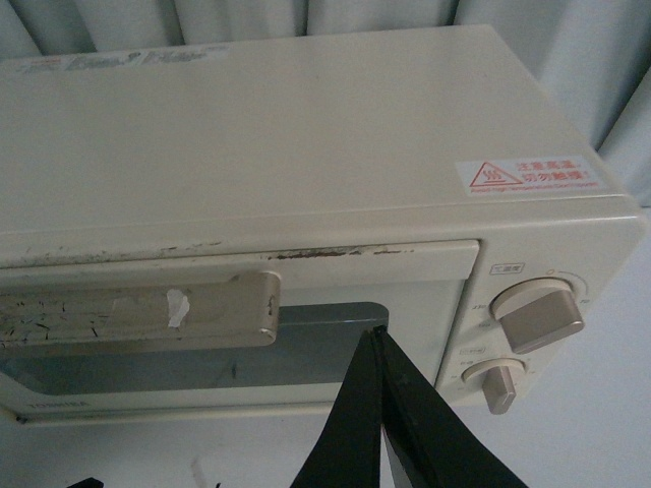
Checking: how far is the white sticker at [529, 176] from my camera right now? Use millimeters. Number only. 162
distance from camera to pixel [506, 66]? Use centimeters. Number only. 23.1
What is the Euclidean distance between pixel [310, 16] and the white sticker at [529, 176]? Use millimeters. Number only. 193
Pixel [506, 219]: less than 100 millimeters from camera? No.
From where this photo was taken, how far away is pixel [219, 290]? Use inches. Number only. 6.0
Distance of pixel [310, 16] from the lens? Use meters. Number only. 0.273
